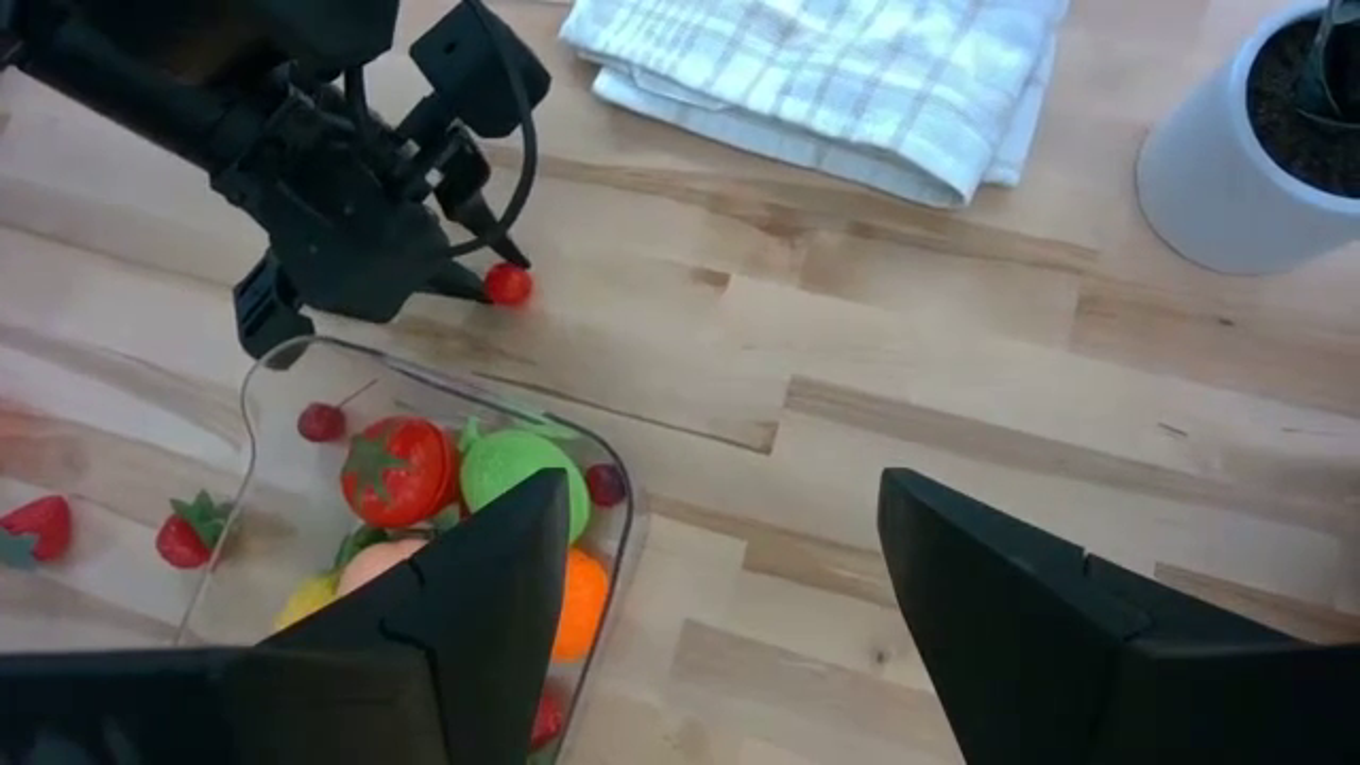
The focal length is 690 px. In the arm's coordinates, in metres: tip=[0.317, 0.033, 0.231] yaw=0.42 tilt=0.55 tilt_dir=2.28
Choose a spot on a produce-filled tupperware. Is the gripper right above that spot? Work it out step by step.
Produce-filled tupperware: pixel (290, 528)
Spot straight below the gripper: (779, 497)
Error right in the picture ≈ -0.264 m
Error up in the picture ≈ -0.019 m
Picture right, in the arm's axes = (cos(yaw), sin(yaw)) = (cos(0.42), sin(0.42)) = (0.913, 0.408)
Picture up, in the arm's axes = (-sin(yaw), cos(yaw)) = (-0.408, 0.913)
Move = error right · picture right + error up · picture up = -0.264 · (0.913, 0.408) + (-0.019) · (-0.408, 0.913) = (-0.233, -0.125) m
Goal = tip + move = (0.317, 0.033) + (-0.233, -0.125) = (0.084, -0.092) m
Distance to move = √((-0.233)² + (-0.125)²) = 0.264 m
Lined up (within 0.02 m)? 0.264 ≥ 0.02, so no
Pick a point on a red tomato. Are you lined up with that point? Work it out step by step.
Red tomato: pixel (394, 474)
Spot straight below the gripper: (779, 497)
Error right in the picture ≈ -0.174 m
Error up in the picture ≈ 0.009 m
Picture right, in the arm's axes = (cos(yaw), sin(yaw)) = (cos(0.42), sin(0.42)) = (0.913, 0.408)
Picture up, in the arm's axes = (-sin(yaw), cos(yaw)) = (-0.408, 0.913)
Move = error right · picture right + error up · picture up = -0.174 · (0.913, 0.408) + 0.009 · (-0.408, 0.913) = (-0.163, -0.063) m
Goal = tip + move = (0.317, 0.033) + (-0.163, -0.063) = (0.154, -0.030) m
Distance to move = √((-0.163)² + (-0.063)²) = 0.175 m
Lined up (within 0.02 m)? 0.175 ≥ 0.02, so no
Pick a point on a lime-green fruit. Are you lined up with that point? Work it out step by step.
Lime-green fruit: pixel (506, 455)
Spot straight below the gripper: (779, 497)
Error right in the picture ≈ -0.123 m
Error up in the picture ≈ 0.018 m
Picture right, in the arm's axes = (cos(yaw), sin(yaw)) = (cos(0.42), sin(0.42)) = (0.913, 0.408)
Picture up, in the arm's axes = (-sin(yaw), cos(yaw)) = (-0.408, 0.913)
Move = error right · picture right + error up · picture up = -0.123 · (0.913, 0.408) + 0.018 · (-0.408, 0.913) = (-0.120, -0.034) m
Goal = tip + move = (0.317, 0.033) + (-0.120, -0.034) = (0.197, -0.001) m
Distance to move = √((-0.120)² + (-0.034)²) = 0.125 m
Lined up (within 0.02 m)? 0.125 ≥ 0.02, so no
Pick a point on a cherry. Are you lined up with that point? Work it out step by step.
Cherry: pixel (506, 277)
Spot straight below the gripper: (779, 497)
Error right in the picture ≈ -0.141 m
Error up in the picture ≈ 0.114 m
Picture right, in the arm's axes = (cos(yaw), sin(yaw)) = (cos(0.42), sin(0.42)) = (0.913, 0.408)
Picture up, in the arm's axes = (-sin(yaw), cos(yaw)) = (-0.408, 0.913)
Move = error right · picture right + error up · picture up = -0.141 · (0.913, 0.408) + 0.114 · (-0.408, 0.913) = (-0.175, 0.047) m
Goal = tip + move = (0.317, 0.033) + (-0.175, 0.047) = (0.142, 0.080) m
Distance to move = √((-0.175)² + 0.047²) = 0.181 m
Lined up (within 0.02 m)? 0.181 ≥ 0.02, so no
